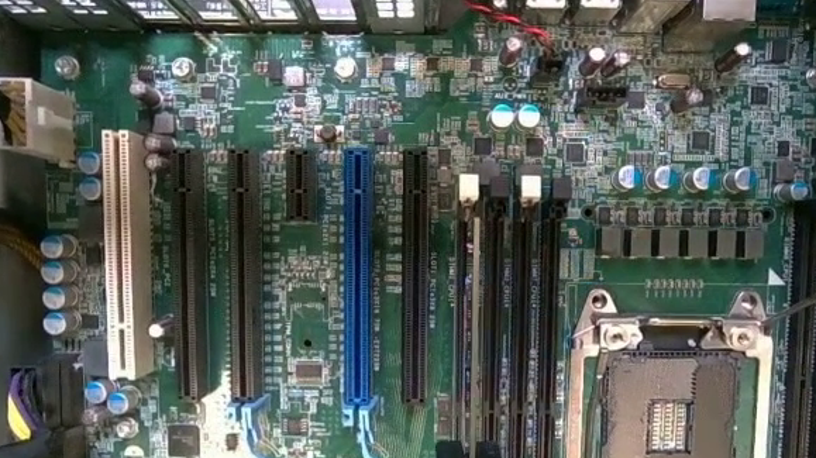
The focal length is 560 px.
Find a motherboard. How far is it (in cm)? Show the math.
Position in the image: (361, 250)
Edge pixels: (49, 315), (788, 282)
Span in the image = √((788 - 49)² + (315 - 282)²) = 740 px
Actual span ≈ 26.8 cm
Distance from the camera = focal length · actual span / span in the image = 560 · 26.8 / 740 = 20.3 cm
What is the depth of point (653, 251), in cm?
19.8
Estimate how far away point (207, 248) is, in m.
0.20
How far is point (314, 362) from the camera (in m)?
0.20
